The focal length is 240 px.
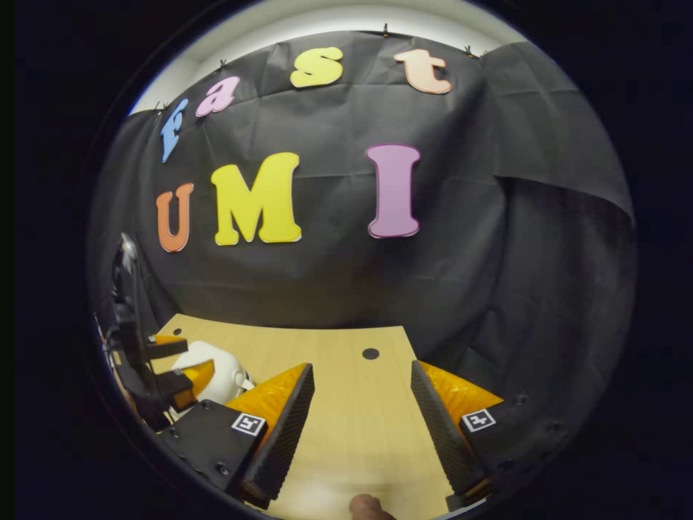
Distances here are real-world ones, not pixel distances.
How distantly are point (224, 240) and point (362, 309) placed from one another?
550 millimetres

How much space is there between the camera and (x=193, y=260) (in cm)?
68.8

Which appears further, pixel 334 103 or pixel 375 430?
pixel 334 103

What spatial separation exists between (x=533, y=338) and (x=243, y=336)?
3.592ft

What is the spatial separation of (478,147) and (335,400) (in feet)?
3.315

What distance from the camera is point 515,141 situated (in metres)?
0.511

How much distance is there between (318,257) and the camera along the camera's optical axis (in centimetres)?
70.9

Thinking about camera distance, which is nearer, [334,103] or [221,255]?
[334,103]

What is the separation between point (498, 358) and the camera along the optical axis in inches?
29.97

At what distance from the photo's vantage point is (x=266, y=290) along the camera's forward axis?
0.744 m

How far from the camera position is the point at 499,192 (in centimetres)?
66.9

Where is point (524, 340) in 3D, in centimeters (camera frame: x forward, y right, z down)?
(63.6, 69.9, 36.6)

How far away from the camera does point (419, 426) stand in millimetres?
373

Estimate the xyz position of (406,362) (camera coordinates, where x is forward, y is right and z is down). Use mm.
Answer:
(609, 178, 358)

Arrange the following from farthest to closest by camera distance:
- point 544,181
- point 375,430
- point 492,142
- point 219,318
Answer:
1. point 219,318
2. point 492,142
3. point 544,181
4. point 375,430

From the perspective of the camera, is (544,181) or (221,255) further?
(221,255)

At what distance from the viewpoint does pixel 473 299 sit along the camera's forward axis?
805mm

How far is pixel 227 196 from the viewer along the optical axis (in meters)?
0.641

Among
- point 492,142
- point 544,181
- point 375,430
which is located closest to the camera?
point 375,430

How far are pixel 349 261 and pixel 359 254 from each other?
40 mm

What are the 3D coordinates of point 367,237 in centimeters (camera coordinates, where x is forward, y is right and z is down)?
(69.5, 6.3, -8.0)

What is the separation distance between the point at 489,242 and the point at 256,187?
840 mm

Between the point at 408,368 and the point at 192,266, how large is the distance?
0.831 metres
